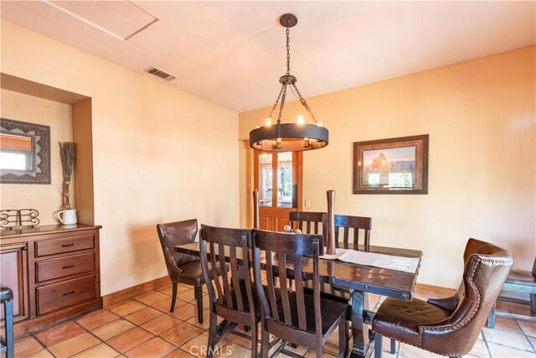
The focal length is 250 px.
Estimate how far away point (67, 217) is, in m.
2.867
